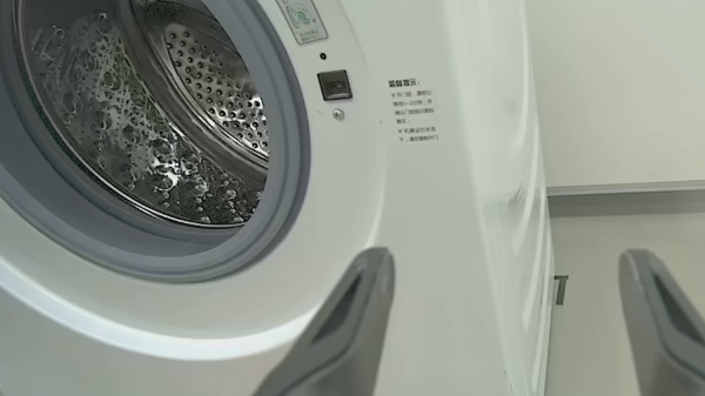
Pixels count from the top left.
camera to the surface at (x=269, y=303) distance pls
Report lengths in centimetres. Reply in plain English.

The surface at (x=269, y=303) has a depth from the camera of 53.0cm.

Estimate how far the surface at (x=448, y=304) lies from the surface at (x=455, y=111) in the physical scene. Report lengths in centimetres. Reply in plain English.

Straight-line distance, the surface at (x=455, y=111) to the surface at (x=448, y=304): 16.0cm.

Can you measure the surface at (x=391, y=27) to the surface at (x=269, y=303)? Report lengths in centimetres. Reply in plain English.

Straight-line distance, the surface at (x=391, y=27) to the surface at (x=269, y=303): 27.7cm.

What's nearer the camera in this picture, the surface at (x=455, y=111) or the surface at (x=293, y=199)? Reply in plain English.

Looking at the surface at (x=455, y=111) and the surface at (x=293, y=199), what sits nearer the lens is the surface at (x=455, y=111).

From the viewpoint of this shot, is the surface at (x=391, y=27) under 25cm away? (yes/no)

no

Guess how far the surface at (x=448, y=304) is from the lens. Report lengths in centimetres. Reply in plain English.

Measured from the camera, the surface at (x=448, y=304) is 44.6cm away.

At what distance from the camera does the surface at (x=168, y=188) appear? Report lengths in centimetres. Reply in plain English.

From the lens, the surface at (x=168, y=188) is about 64.2cm away.

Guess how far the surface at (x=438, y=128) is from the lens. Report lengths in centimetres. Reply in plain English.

The distance from the camera to the surface at (x=438, y=128) comes out to 38.0cm.

